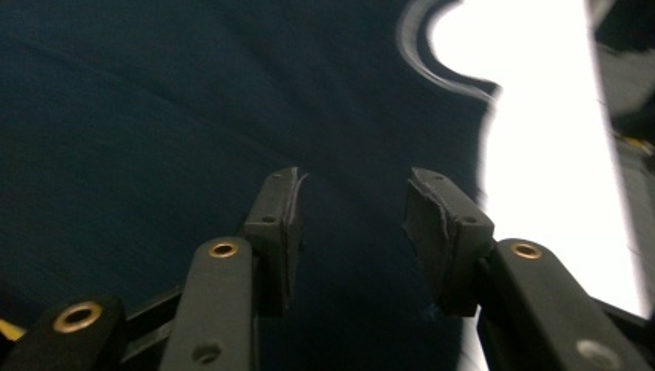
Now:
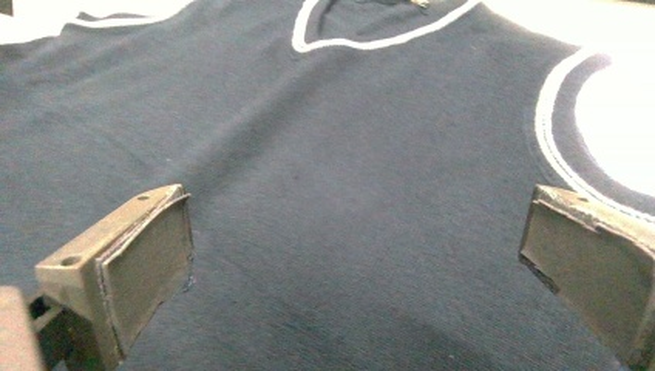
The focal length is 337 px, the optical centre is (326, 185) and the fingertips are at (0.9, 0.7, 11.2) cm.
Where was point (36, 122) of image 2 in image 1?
out of view
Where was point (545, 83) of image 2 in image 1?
[408, 12]
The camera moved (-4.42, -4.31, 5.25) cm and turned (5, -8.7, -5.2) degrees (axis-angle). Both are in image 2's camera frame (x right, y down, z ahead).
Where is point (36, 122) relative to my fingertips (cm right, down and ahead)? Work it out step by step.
Same point in image 1: out of view, so can't triangulate
Depth ≈ 21.9 cm
Right of the camera ≈ -19.1 cm
Down from the camera ≈ -4.1 cm
From the fingertips = (right, down, depth) − fingertips = (-19.1, -4.1, 21.9) − (0.9, 0.7, 11.2) = (-20.0, -4.8, 10.7) cm
Between the fingers? no
